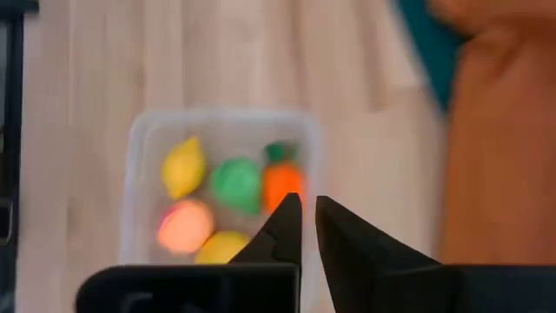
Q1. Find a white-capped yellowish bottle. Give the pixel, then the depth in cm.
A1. I don't see a white-capped yellowish bottle.

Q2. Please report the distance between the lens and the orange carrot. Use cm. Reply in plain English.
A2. The estimated depth of the orange carrot from the camera is 26.4cm.

